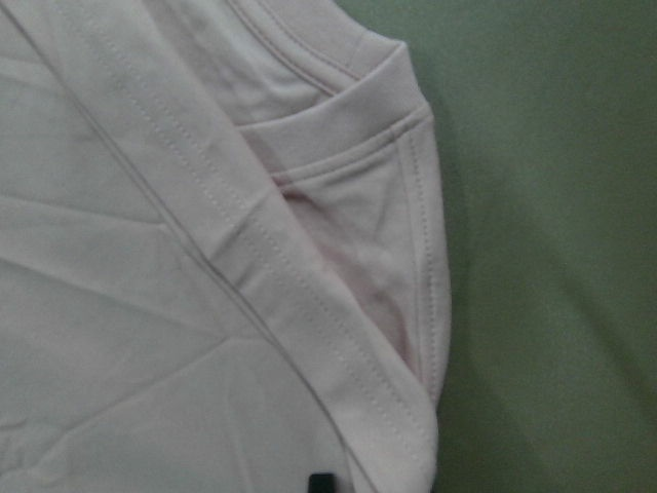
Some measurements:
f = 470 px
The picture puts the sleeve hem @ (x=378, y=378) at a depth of 13.7 cm.
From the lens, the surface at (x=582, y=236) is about 14.6 cm away.
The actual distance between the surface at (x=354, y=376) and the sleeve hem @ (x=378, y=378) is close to 0.7 cm.
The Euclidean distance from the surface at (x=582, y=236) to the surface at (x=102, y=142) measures 15.1 cm.
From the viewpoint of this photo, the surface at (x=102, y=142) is 14.6 cm away.
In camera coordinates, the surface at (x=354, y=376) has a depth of 13.8 cm.
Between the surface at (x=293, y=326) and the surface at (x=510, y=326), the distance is 6.7 cm.
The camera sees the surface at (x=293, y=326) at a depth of 14.2 cm.
